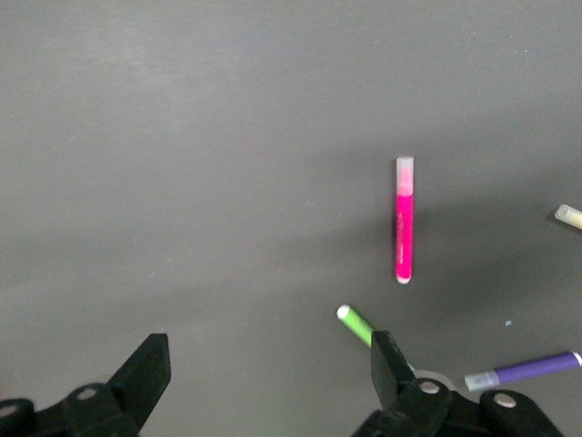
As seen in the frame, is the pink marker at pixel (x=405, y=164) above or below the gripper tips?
Above
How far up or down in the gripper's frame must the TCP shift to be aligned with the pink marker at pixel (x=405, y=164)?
10.2 centimetres up
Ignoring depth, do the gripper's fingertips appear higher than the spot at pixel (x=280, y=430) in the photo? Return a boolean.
True
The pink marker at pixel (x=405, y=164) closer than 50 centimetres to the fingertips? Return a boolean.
True
